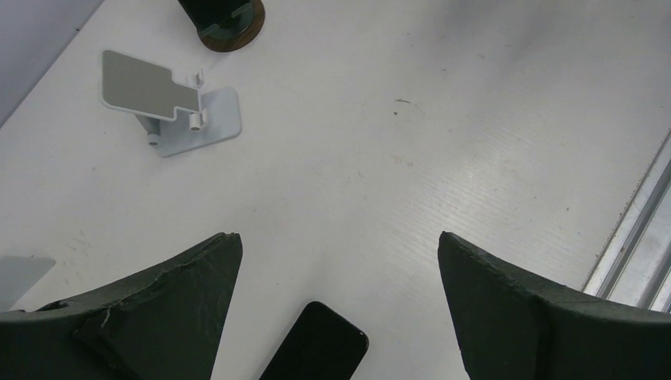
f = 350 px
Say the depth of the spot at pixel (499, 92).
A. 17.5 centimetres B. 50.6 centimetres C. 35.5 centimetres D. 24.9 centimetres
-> C
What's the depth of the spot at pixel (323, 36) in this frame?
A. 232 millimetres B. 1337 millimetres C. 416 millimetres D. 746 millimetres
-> C
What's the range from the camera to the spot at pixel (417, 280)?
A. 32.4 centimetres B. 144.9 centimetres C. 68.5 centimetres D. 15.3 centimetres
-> A
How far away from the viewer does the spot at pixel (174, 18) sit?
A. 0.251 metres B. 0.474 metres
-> B
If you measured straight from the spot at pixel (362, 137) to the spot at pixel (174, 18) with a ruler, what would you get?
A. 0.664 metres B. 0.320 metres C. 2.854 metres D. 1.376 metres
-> B
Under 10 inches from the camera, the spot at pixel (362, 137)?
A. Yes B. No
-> B
